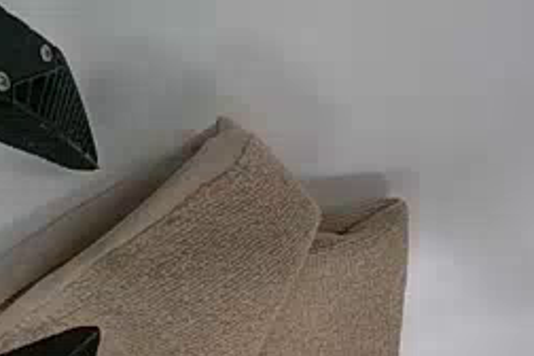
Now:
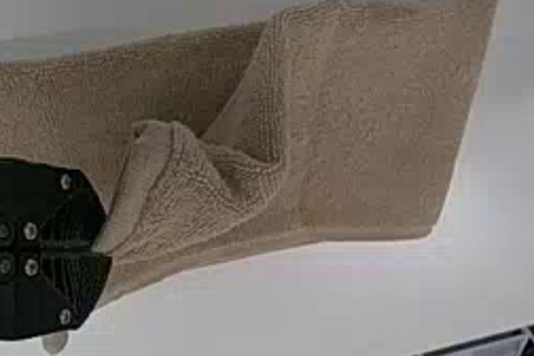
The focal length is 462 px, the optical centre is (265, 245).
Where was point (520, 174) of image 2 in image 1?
out of view
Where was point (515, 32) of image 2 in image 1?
[419, 235]
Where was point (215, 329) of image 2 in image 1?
out of view
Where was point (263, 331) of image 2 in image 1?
out of view
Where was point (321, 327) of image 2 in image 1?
out of view
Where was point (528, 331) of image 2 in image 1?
out of view
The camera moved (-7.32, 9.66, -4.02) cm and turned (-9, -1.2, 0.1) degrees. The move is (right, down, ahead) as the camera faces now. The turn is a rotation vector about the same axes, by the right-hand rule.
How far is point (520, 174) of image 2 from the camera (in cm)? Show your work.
In image 1: out of view, so can't triangulate
Estimated depth ≈ 39.9 cm
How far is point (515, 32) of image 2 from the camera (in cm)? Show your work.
In image 1: (419, 235)
Lens distortion: small
With the camera's turn undone = (419, 235) rotated by (9, 1.2, -0.1) degrees = (432, 161)
Disparity in y = 161 - 32 = 129 px
Pixels from centre = 161 - 245 = -84 px
Depth = (focal length · move down - pixels from centre · move ahead) / disparity = (462 · 9.66 - (-84) · (-4.02)) / 129 = (4462.92 - 337.68) / 129 = 4125.24 / 129 = 32.0 cm
